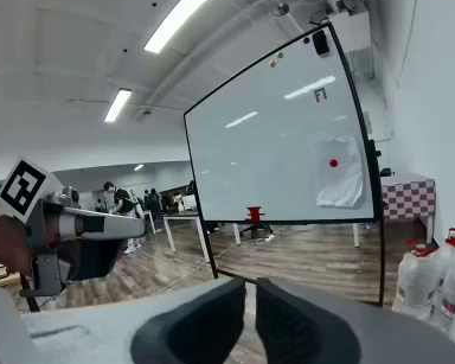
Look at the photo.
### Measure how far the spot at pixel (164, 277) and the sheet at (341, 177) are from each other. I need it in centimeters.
255.7 cm

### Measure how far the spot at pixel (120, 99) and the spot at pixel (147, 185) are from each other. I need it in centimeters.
277.7 cm

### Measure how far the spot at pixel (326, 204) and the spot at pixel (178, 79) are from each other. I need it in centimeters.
396.5 cm

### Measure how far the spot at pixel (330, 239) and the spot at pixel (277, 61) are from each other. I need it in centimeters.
243.2 cm

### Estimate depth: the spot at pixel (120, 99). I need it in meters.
2.785 m

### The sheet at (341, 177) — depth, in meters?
0.653 m

